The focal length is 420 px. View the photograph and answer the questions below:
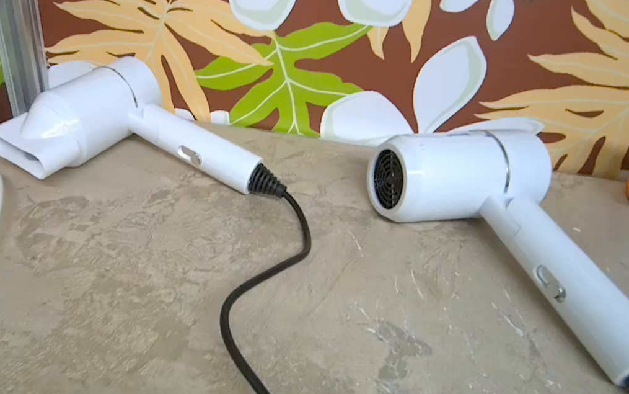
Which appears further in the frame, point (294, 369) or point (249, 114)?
point (249, 114)

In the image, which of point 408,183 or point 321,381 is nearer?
point 321,381

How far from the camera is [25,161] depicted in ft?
0.939

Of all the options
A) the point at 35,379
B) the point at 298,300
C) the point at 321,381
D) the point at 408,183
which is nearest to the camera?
the point at 35,379

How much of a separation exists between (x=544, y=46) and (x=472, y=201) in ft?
0.709

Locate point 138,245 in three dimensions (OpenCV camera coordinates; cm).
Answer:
(-12.8, 3.3, 28.3)

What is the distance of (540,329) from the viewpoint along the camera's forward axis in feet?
1.032

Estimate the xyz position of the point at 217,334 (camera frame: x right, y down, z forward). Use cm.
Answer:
(-5.9, 7.7, 24.2)

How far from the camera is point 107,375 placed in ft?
0.661

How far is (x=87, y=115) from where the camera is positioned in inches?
12.38

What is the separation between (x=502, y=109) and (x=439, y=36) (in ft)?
0.354

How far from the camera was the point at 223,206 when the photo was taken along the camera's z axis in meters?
0.343

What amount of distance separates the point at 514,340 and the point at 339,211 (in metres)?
0.144

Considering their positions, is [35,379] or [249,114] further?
[249,114]

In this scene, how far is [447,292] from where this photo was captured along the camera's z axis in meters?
0.322

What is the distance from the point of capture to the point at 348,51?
48.1 centimetres

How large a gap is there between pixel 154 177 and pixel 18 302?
162mm

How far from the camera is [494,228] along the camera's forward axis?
360 mm

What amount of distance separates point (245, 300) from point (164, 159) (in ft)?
0.582

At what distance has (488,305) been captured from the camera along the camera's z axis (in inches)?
12.63

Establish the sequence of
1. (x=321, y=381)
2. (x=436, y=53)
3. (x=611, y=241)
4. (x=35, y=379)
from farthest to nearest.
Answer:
1. (x=436, y=53)
2. (x=611, y=241)
3. (x=321, y=381)
4. (x=35, y=379)

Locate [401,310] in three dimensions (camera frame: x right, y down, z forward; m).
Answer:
(0.052, 0.070, 0.298)

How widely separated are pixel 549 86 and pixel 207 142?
0.364 m
